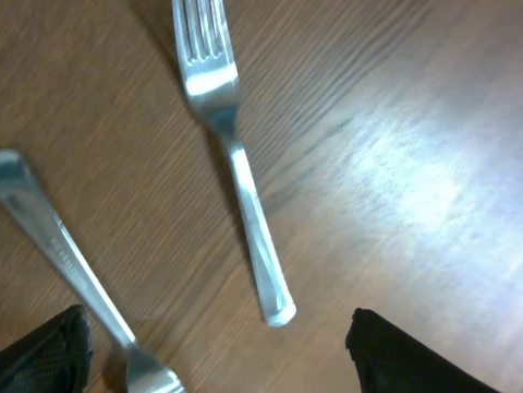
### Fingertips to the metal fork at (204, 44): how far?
About 13.0 cm.

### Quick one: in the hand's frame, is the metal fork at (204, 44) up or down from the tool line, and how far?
Up by 6.7 cm.

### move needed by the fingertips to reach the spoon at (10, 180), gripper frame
Left by 9.7 cm, then up by 1.0 cm, then forward by 7.9 cm.

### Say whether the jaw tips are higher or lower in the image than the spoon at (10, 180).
Lower.

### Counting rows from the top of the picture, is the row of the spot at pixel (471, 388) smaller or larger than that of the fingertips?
Larger.

